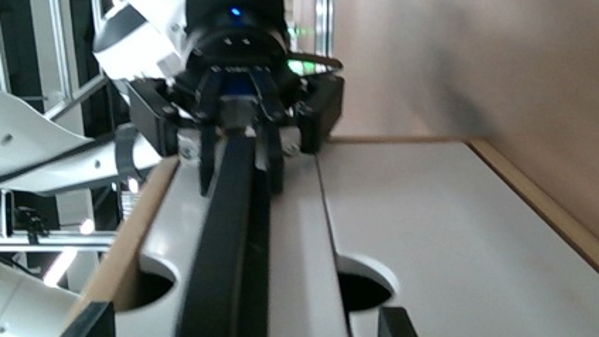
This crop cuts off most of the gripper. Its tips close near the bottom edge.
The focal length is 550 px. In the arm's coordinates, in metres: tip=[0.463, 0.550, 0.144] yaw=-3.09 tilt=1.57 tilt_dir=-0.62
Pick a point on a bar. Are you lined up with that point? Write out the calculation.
Bar: pixel (224, 264)
Going straight down, the gripper lands at: (249, 324)
Error right in the image ~ 0.010 m, after correcting for the viewing angle (in raw pixels, the point is left of the landing spot)
Error up in the image ~ 0.017 m
Image right, in the arm's axes = (cos(yaw), sin(yaw)) = (cos(-3.09), sin(-3.09)) = (-0.999, -0.052)
Image up, in the arm's axes = (-sin(yaw), cos(yaw)) = (0.052, -0.999)
Move = error right * image right + error up * image up = 0.010 * (-0.999, -0.052) + 0.017 * (0.052, -0.999) = (-0.009, -0.018) m
New position = tip + move = (0.463, 0.550) + (-0.009, -0.018) = (0.454, 0.532) m
Distance to move = sqrt((-0.009)**2 + (-0.018)**2) = 0.02012 m
Lined up (within 0.02 m)? 0.02012 >= 0.02, so no
